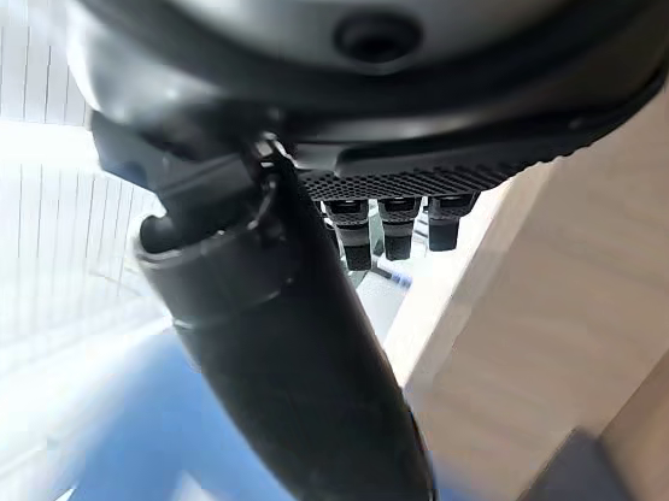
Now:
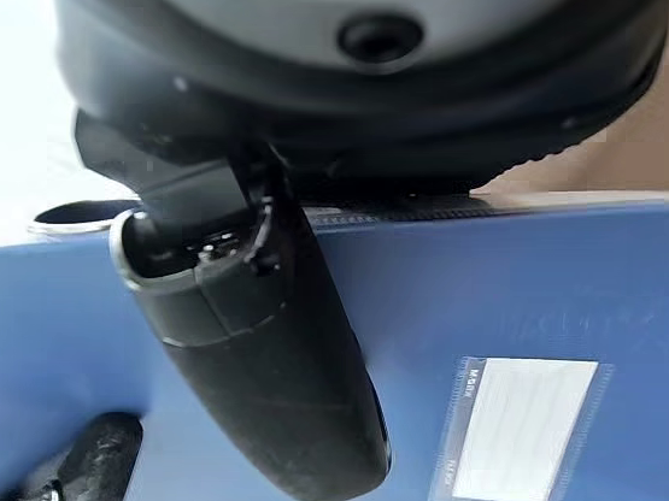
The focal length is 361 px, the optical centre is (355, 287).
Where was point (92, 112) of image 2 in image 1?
on the gripper
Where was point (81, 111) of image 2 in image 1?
on the gripper
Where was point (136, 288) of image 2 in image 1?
moved
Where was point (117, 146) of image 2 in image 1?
on the gripper
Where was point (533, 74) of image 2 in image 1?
on the gripper
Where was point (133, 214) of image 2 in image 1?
on the gripper
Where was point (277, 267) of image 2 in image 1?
on the gripper
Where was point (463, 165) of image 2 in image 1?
on the gripper
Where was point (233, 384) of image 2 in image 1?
on the gripper
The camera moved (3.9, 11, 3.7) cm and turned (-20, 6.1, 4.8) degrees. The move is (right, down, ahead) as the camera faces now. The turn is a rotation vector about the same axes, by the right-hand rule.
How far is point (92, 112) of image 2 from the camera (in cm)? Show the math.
Same point in image 1: it moves with the camera, so can't triangulate
Estimated depth ≈ 5.4 cm
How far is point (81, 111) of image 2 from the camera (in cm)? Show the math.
Same point in image 1: it moves with the camera, so can't triangulate
Estimated depth ≈ 5.5 cm
